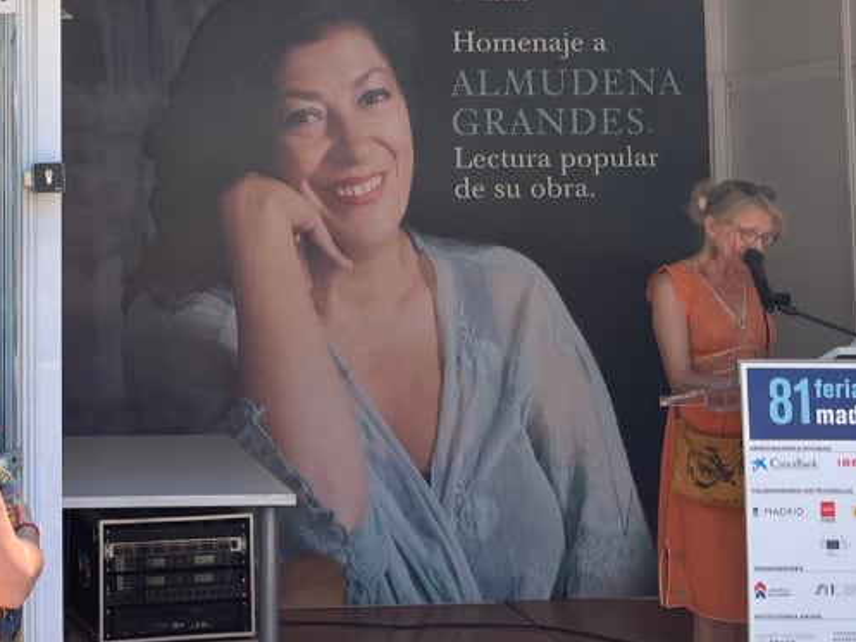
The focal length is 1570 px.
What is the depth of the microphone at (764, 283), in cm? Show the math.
Opposite edges: (746, 249), (786, 311)
True size across the line of sight ≈ 21.8 cm
Size in the image = √((786 − 746)² + (311 − 249)²) = 74 px
Distance from the camera = focal length × true size ÷ size in the image = 1570 × 21.8 ÷ 74 = 462.5 cm
